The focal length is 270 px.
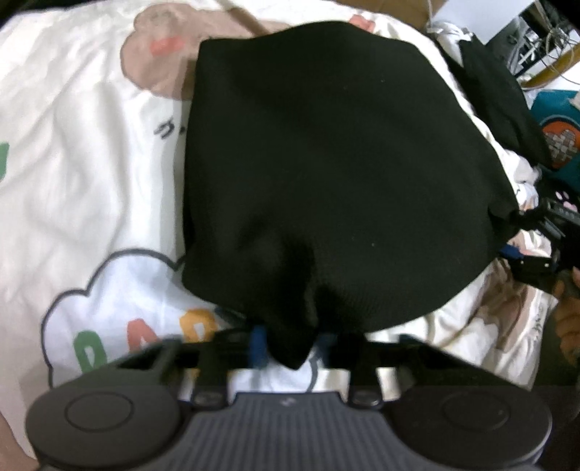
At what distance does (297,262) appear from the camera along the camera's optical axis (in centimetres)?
13.6

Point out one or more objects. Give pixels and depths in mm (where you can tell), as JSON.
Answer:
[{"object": "teal printed shirt", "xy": [558, 123]}, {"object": "folded black garment", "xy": [326, 163], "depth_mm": 161}, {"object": "cream bedsheet", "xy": [91, 163], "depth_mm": 138}]

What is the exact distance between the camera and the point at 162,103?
165 mm

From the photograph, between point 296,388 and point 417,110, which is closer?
point 296,388

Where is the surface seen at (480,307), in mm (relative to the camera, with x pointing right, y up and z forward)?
(192, -52, 216)

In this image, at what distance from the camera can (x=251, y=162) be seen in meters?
0.147

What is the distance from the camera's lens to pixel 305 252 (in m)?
0.138

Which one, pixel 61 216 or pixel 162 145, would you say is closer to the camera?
pixel 61 216

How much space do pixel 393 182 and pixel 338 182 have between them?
4.4 cm

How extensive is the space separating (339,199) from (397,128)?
89 millimetres

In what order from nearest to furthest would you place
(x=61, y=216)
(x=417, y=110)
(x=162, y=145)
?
(x=61, y=216) < (x=162, y=145) < (x=417, y=110)

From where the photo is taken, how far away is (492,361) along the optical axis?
21.3 cm

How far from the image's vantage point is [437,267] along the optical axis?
164mm

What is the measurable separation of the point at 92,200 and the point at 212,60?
0.455 ft

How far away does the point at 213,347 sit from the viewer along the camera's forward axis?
0.089 m

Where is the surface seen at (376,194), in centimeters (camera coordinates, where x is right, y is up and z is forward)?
(5.6, 3.9, 16.4)

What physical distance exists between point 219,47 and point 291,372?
0.822 feet

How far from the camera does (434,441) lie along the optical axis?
3.9cm
